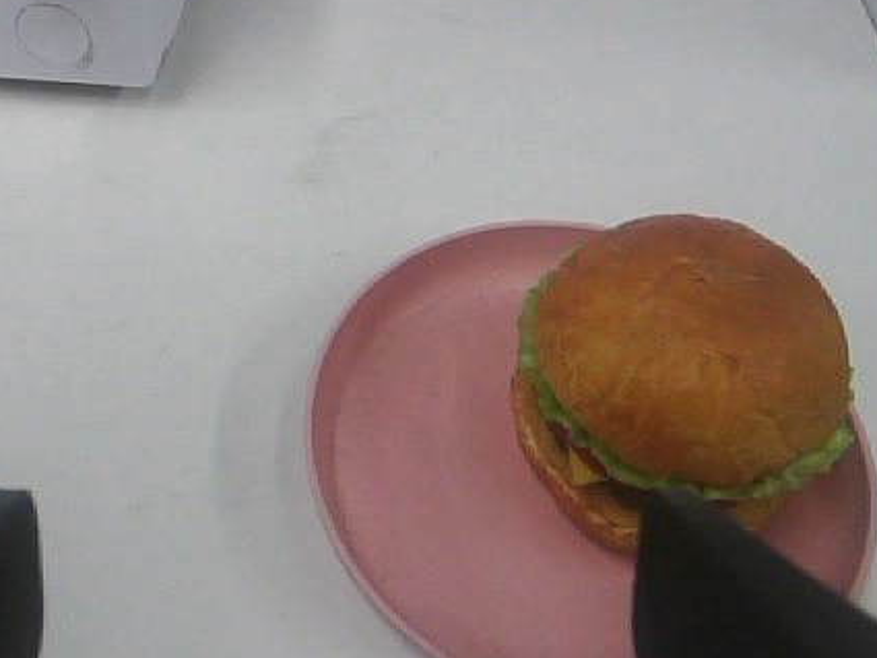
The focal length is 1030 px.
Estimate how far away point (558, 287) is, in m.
0.369
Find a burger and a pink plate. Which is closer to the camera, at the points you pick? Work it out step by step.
Burger: at (686, 370), depth ≈ 32.6 cm
Pink plate: at (421, 477), depth ≈ 39.7 cm
Comparison: 32.6 < 39.7
Answer: burger
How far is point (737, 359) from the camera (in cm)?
32.2
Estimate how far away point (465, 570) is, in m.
0.374
